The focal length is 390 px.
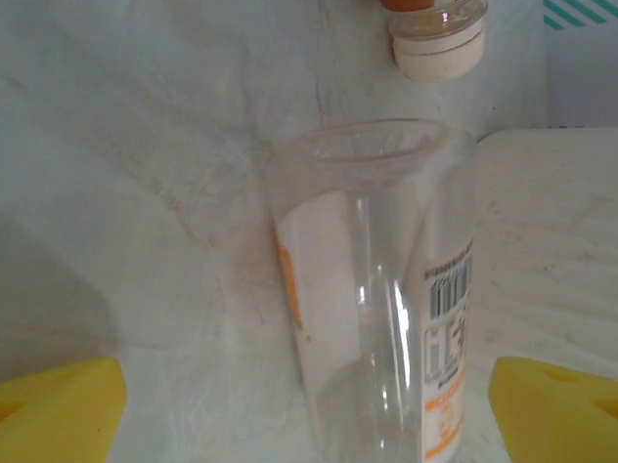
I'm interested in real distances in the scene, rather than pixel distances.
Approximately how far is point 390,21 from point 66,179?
0.12m

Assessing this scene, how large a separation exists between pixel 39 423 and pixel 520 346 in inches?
6.52

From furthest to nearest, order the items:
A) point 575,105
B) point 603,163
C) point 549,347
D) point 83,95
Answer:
point 575,105, point 603,163, point 549,347, point 83,95

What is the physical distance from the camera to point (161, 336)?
4.25 inches

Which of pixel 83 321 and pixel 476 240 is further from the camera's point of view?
pixel 476 240

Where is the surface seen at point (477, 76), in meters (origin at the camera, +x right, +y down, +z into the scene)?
(0.092, -0.085, 0.211)

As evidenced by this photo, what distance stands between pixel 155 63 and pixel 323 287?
73mm

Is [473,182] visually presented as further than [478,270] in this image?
Yes

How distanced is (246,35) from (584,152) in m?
0.17

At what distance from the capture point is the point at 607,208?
6.31 inches

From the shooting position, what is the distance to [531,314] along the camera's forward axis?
15.9 centimetres

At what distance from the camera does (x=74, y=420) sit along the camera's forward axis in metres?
0.07

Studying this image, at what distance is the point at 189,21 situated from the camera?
94 mm

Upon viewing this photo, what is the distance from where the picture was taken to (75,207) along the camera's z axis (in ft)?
0.28

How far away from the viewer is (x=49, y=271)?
0.276 ft

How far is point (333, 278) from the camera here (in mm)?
108

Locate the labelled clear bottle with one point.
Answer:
(367,291)

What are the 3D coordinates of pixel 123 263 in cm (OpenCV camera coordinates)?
(-4.7, 0.8, 9.6)
